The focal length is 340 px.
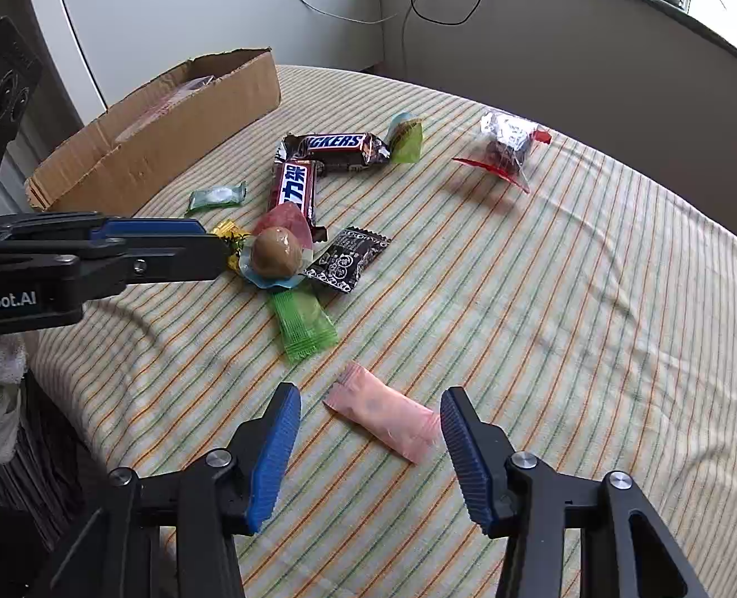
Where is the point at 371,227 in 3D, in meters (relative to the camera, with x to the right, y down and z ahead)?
(0.002, -0.042, 0.200)

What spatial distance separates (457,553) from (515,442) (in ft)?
0.17

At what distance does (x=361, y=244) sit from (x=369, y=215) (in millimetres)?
29

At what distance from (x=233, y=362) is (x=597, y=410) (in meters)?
0.18

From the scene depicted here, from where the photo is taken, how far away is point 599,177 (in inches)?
8.61

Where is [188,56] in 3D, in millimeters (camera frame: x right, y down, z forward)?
(-268, -365, 364)

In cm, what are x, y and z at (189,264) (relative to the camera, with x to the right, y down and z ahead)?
(-7.1, -1.4, 12.2)

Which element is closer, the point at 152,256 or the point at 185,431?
the point at 152,256

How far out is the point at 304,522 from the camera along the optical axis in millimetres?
115

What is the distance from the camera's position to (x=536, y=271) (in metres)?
0.17

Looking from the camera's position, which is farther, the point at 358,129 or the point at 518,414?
the point at 358,129

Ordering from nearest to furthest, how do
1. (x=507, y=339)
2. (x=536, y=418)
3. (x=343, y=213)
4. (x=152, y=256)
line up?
(x=152, y=256) → (x=536, y=418) → (x=507, y=339) → (x=343, y=213)

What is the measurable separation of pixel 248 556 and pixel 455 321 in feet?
0.47

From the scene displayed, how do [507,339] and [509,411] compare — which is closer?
[509,411]

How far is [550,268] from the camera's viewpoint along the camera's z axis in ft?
0.58

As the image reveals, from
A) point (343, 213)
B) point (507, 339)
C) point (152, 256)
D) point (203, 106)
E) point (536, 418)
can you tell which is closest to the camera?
point (152, 256)

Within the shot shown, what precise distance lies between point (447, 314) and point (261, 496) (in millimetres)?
122

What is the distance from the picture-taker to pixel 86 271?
7.6 cm

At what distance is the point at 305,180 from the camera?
0.666 ft

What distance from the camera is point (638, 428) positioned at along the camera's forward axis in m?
0.12

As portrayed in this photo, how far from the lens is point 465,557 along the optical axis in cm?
10.2

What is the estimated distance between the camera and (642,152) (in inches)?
17.83

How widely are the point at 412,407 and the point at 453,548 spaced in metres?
0.06
